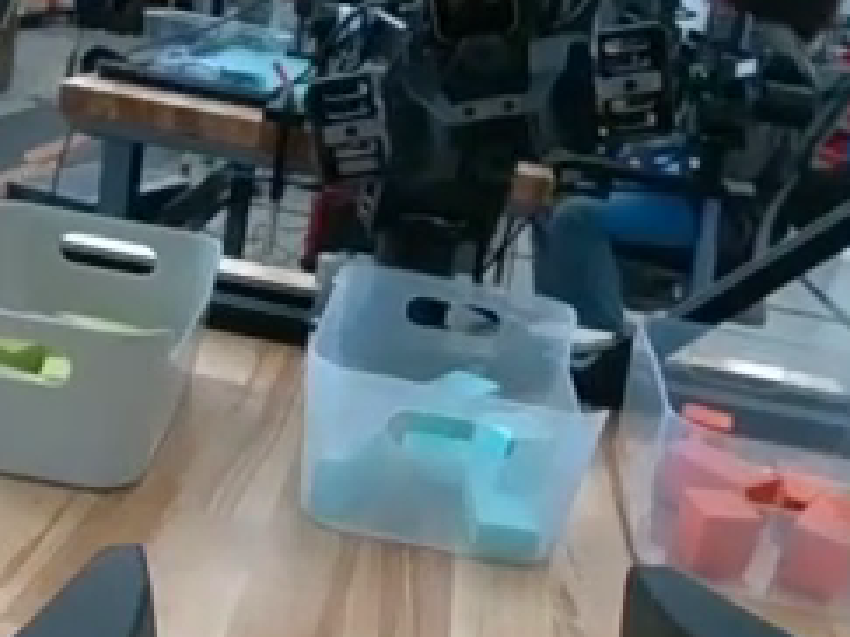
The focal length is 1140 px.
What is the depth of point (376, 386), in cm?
50.2
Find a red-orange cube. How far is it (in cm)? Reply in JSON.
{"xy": [816, 558], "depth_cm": 53.3}
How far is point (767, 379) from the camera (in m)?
0.706
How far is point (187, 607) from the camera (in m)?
0.449
